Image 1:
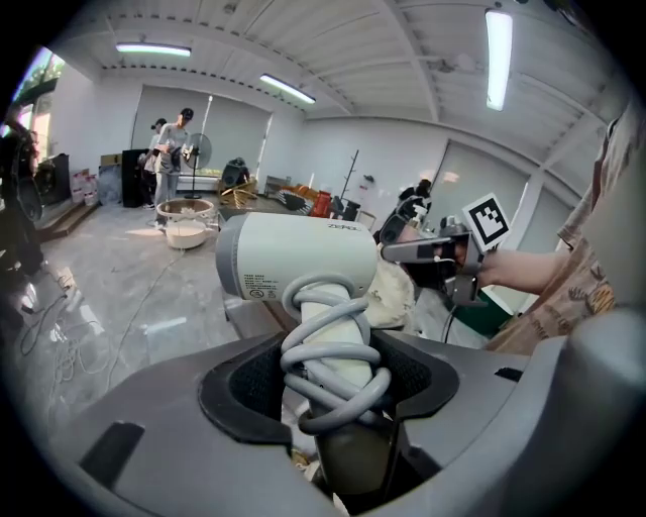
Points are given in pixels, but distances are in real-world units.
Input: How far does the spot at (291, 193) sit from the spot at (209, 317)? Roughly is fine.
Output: Approx. 3.8 m
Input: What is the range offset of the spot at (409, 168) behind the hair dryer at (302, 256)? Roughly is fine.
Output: Approx. 2.4 m
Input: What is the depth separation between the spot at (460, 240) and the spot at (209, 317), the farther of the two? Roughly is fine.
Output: Approx. 0.7 m
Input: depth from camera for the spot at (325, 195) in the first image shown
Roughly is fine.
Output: Approx. 0.7 m
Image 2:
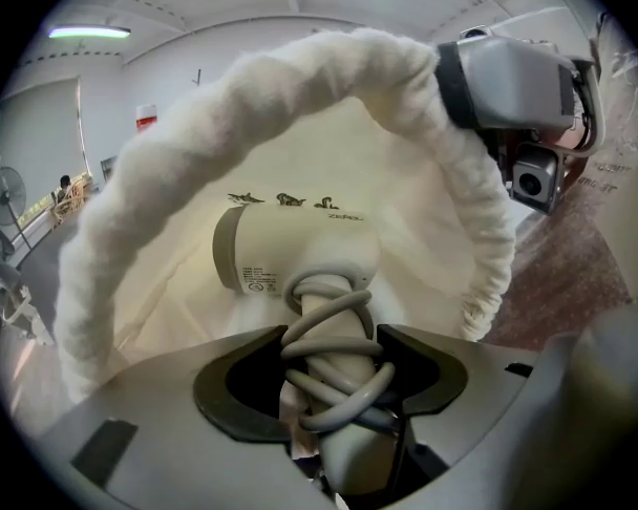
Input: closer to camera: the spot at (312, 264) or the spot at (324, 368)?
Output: The spot at (324, 368)
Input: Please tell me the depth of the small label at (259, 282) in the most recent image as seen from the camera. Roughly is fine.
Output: Approx. 0.1 m
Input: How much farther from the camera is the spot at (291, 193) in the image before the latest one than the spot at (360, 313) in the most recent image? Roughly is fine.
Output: 3.9 m
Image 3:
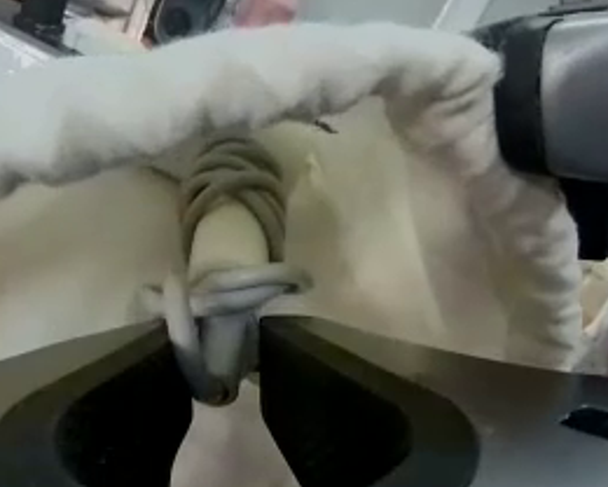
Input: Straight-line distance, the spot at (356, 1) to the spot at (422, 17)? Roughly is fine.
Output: Approx. 0.6 m
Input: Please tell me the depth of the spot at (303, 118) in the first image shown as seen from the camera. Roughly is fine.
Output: Approx. 3.7 m
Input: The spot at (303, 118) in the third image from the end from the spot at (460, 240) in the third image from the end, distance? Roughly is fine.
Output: Approx. 5.6 m
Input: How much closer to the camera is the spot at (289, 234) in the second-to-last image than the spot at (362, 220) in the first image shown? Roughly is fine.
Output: 2.9 m
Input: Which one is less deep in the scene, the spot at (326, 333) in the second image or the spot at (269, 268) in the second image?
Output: The spot at (326, 333) in the second image
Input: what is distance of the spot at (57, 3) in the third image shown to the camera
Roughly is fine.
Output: Approx. 0.3 m
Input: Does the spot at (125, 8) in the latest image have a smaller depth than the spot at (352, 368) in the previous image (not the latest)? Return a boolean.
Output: False
